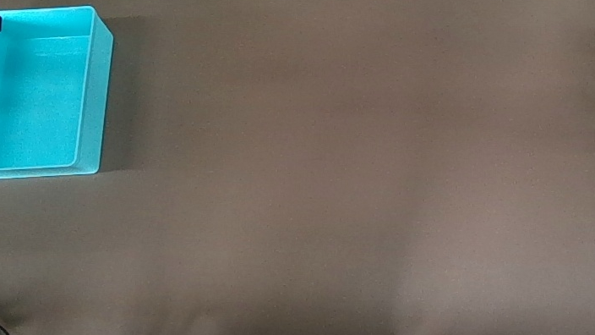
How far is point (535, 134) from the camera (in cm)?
109.2
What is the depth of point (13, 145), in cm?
108.1
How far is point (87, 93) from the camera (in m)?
1.041
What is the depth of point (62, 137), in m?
1.084
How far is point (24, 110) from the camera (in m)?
1.106
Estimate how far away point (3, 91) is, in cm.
111.6
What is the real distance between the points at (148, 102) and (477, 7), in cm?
71.4
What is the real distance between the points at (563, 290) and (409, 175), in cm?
34.7
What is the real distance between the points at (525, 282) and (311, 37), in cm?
64.2
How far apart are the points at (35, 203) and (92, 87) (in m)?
0.244
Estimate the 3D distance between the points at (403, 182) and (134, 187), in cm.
51.5
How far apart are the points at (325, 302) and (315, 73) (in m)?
0.448
